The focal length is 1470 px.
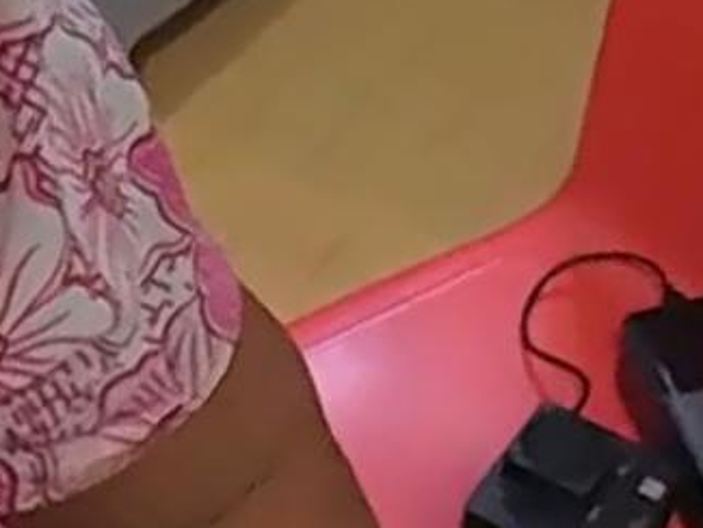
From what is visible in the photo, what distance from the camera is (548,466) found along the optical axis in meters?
0.618

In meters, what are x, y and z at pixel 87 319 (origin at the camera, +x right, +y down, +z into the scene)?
(-0.040, 0.008, 0.222)

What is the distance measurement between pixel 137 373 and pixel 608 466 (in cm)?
39.2

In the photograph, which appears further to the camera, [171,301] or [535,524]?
[535,524]

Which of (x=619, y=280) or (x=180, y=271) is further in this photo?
(x=619, y=280)

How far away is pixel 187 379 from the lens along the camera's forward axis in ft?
0.847

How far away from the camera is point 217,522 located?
0.291 m

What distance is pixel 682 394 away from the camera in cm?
66.6

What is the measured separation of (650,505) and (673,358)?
0.078m

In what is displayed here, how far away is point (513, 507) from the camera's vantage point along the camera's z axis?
611mm

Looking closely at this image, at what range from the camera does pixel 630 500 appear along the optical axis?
24.82 inches

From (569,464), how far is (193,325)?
0.382 m

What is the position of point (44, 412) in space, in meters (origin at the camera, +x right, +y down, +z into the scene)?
(-0.048, 0.023, 0.230)

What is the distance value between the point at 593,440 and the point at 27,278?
442 millimetres

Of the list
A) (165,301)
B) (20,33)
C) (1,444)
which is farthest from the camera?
(165,301)

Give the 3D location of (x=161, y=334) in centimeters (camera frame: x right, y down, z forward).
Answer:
(-3.3, 1.2, 25.4)

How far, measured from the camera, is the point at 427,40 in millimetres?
1667

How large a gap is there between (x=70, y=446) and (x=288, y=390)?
8.2 cm

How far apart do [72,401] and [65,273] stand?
27 millimetres

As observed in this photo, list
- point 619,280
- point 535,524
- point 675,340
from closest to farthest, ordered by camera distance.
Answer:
point 535,524 → point 675,340 → point 619,280

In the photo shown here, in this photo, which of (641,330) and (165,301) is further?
(641,330)

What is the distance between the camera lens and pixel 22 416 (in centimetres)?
22.8

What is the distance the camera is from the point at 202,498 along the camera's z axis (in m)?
0.290
